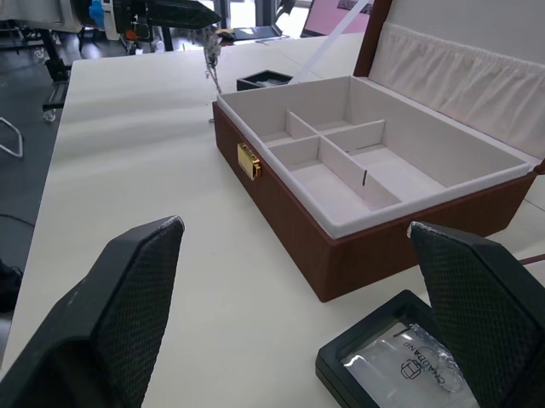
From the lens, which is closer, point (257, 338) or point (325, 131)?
point (257, 338)

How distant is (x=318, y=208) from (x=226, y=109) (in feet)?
0.531

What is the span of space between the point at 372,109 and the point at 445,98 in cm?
7.5

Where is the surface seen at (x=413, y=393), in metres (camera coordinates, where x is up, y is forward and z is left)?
(-0.089, 0.155, -0.067)

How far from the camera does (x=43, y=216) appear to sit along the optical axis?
10.63 inches

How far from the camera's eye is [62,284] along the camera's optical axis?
0.709ft

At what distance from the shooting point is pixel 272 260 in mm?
234

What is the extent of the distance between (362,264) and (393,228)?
0.028 metres

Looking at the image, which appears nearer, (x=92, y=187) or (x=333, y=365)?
(x=333, y=365)

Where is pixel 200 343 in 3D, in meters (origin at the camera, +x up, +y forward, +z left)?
(-0.078, 0.183, 0.039)

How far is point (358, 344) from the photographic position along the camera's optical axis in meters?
0.172

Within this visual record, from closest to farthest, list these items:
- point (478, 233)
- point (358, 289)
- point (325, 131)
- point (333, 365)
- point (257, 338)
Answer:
point (333, 365) < point (257, 338) < point (358, 289) < point (478, 233) < point (325, 131)

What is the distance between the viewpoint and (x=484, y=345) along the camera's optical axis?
0.069m

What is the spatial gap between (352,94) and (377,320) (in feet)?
0.909

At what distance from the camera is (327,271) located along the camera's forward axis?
0.189 m

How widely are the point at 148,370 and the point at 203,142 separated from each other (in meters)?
0.322

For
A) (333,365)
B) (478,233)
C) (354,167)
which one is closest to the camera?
(333,365)

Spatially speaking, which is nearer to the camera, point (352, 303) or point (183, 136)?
point (352, 303)

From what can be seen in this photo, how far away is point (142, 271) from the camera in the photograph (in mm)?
71

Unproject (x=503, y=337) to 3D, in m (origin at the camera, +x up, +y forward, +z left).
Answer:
(-0.026, 0.064, -0.045)

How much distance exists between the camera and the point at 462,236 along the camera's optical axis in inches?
3.23

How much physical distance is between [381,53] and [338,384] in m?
0.340

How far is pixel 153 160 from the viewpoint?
34.4 cm
